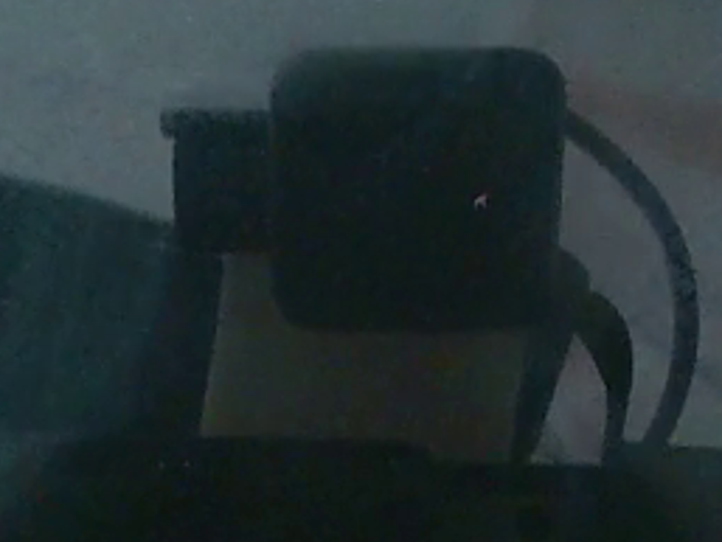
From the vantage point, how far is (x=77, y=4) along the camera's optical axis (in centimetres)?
7.8

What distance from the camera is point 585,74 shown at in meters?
0.079

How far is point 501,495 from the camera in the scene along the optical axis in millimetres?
80

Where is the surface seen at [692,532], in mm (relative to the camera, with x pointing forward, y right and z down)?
(81, 24, 19)

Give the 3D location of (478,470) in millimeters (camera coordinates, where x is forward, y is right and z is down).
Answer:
(80, 8, 14)

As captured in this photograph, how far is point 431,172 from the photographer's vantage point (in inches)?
3.10

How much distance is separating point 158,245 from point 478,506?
0.098 feet

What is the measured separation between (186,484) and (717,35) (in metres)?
0.050

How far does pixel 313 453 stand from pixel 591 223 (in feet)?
0.084

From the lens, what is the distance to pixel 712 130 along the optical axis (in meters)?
0.080

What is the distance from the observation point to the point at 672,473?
0.081 meters

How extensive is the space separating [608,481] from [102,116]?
0.147 feet

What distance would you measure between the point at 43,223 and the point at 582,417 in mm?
41

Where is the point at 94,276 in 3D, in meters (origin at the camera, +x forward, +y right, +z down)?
(0.080, -0.019, 0.000)

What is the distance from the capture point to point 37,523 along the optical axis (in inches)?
3.17

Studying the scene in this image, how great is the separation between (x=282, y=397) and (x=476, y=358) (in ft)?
0.046

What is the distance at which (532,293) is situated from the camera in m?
0.079

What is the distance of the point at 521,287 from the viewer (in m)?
0.079
